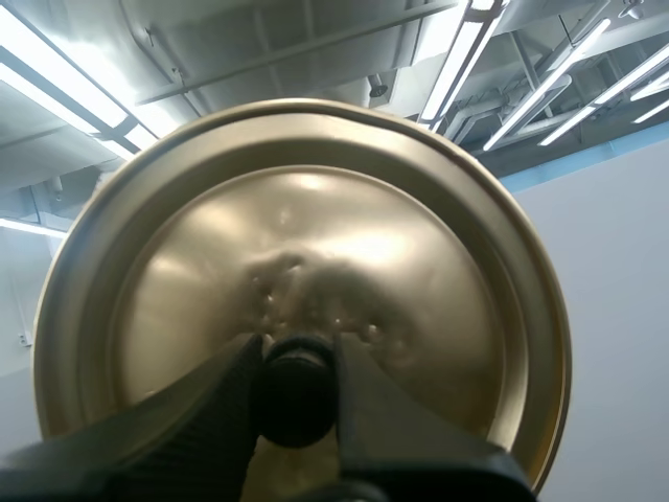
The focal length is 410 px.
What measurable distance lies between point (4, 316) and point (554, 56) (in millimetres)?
5089

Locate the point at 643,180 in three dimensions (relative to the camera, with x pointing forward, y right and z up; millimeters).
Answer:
(446, 334, 77)

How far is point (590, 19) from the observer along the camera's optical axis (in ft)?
9.817

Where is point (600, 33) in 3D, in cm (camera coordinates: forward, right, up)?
(306.9, 197.2, 165.0)

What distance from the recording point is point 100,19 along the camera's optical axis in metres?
1.874

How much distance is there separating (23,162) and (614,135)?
5920 millimetres

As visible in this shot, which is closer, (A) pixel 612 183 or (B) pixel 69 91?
(A) pixel 612 183

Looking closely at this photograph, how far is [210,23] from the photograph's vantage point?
2.023m

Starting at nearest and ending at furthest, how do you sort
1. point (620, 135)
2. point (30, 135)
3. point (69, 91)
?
point (69, 91) → point (30, 135) → point (620, 135)

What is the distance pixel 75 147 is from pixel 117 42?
4.202ft

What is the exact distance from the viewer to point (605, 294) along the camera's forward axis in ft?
1.399

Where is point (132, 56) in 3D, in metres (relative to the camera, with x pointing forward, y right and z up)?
(2.105, -1.097, 1.011)

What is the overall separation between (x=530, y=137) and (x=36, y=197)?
5.361m

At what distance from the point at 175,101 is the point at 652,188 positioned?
8.467 ft

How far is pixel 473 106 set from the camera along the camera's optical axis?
169.16 inches

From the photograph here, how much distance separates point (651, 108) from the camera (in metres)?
4.756

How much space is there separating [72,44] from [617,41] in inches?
151.94

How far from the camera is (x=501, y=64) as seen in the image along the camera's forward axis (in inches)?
141.75

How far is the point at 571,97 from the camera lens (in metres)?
4.444

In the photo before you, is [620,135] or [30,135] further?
[620,135]

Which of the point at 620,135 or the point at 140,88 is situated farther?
the point at 620,135

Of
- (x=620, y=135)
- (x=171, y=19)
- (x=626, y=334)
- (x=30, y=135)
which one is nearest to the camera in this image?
(x=626, y=334)

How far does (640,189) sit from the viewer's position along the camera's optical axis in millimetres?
445
